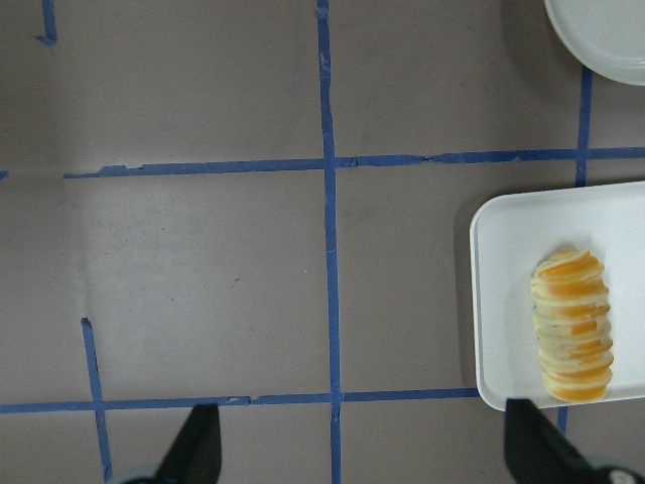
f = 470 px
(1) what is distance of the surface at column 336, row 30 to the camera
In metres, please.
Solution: 0.414
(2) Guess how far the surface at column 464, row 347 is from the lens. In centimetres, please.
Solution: 47.4
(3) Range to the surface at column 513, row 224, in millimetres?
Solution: 448
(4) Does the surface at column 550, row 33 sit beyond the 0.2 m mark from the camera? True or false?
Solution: true
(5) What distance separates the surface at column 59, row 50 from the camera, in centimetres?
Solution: 41.6
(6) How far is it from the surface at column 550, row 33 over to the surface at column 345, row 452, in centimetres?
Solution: 45.3
